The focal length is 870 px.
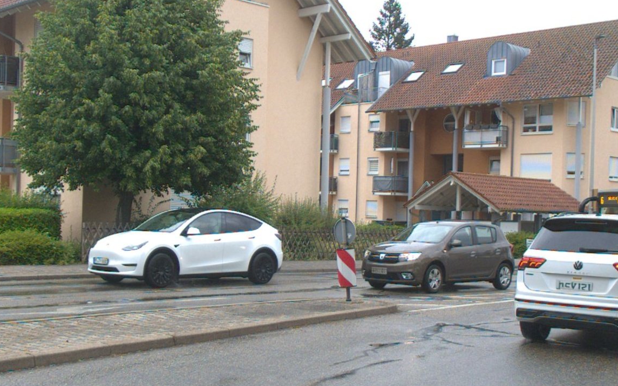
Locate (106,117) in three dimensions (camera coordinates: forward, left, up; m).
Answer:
(22.78, 5.35, 1.91)

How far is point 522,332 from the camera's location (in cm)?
1114

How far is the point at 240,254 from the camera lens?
63.1 ft

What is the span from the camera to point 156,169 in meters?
22.6

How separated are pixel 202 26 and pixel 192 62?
2.61 metres

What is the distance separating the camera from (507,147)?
52.0 m

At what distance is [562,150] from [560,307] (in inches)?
1620

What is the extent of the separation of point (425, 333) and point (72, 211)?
1874 centimetres

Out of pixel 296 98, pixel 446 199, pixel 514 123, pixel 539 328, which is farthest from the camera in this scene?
pixel 514 123

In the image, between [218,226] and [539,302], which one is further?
[218,226]

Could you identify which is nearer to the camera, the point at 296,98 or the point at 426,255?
the point at 426,255

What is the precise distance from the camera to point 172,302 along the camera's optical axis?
14.7 meters

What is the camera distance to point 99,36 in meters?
23.9

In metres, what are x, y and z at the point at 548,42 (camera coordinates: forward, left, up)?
(55.82, -14.92, 8.96)

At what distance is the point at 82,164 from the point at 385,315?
1183 cm

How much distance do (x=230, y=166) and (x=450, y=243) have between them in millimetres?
7591

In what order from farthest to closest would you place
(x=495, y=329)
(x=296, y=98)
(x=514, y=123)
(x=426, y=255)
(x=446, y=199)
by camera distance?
(x=514, y=123) → (x=446, y=199) → (x=296, y=98) → (x=426, y=255) → (x=495, y=329)

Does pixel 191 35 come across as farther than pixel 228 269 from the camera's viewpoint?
Yes

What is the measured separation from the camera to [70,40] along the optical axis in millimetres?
22828

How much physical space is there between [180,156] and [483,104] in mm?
31977

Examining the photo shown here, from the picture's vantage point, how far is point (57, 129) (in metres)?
22.6

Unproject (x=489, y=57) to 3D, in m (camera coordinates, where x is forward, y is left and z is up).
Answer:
(54.78, -11.07, 7.93)

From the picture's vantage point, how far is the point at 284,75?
3530cm
